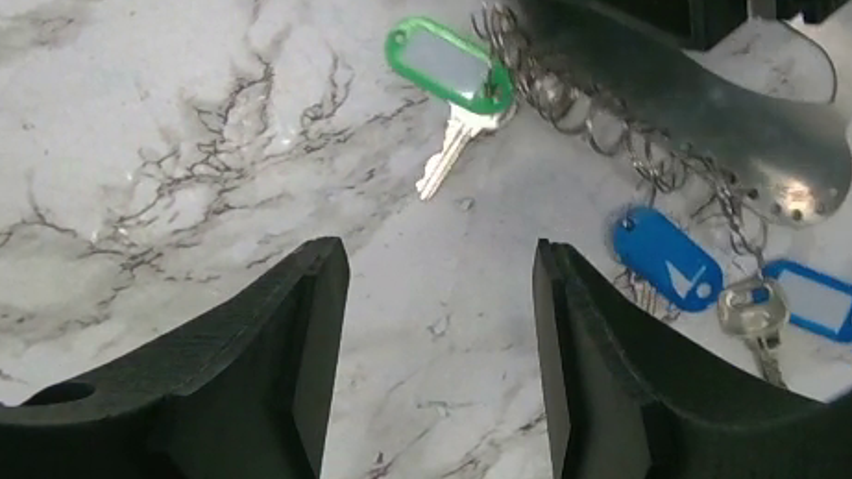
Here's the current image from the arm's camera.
(1) Would the blue key near 653,248 have to move rightward in the image to sit directly above or below the green key near 451,65?
A) no B) yes
Solution: A
(2) Is it untrue that the blue key near 653,248 is not left of the green key near 451,65?
A) yes B) no
Solution: B
